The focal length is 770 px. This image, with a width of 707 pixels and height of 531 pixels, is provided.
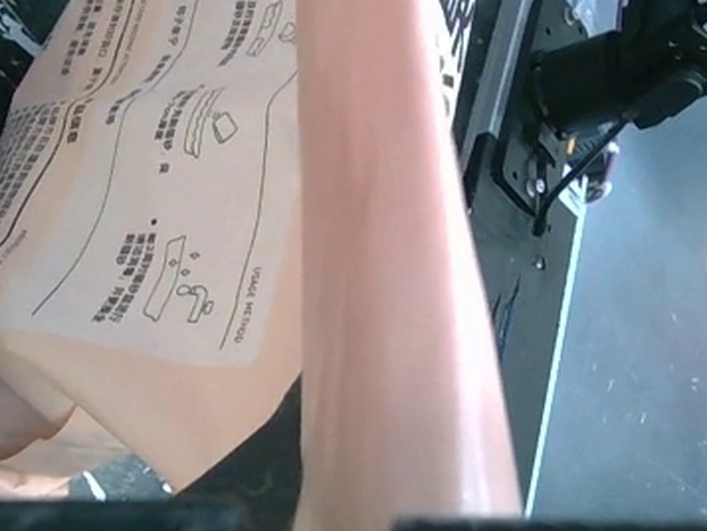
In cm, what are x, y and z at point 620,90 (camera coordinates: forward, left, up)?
(52.2, -18.0, 11.8)

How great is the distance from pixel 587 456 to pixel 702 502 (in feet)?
0.718

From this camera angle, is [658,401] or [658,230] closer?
[658,401]

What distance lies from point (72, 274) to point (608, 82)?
0.432m

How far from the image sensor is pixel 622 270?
654 mm

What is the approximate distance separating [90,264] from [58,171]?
1.37 inches

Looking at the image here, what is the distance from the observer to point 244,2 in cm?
21.3

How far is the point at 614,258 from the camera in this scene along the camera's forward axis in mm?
644

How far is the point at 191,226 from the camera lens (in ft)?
0.607

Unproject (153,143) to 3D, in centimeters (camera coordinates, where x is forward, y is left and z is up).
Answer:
(20.1, 5.2, 3.2)

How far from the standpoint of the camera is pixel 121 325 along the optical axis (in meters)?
0.181

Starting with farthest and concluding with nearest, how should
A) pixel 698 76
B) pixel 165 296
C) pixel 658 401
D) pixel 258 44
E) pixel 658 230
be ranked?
pixel 658 230 > pixel 658 401 > pixel 698 76 > pixel 258 44 > pixel 165 296

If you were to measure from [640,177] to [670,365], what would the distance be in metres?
0.173

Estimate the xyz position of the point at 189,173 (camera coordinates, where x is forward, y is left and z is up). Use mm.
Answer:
(192, 41, 23)

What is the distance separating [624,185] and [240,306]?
0.575m

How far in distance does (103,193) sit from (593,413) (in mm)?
474

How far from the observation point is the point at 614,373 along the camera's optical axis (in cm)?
61.6

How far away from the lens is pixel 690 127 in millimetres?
809

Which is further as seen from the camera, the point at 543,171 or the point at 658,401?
the point at 658,401

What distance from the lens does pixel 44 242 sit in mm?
202

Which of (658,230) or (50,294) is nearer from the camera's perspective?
(50,294)

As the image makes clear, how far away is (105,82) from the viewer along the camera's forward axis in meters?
0.220

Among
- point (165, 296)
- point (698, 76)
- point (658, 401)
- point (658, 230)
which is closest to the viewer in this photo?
point (165, 296)
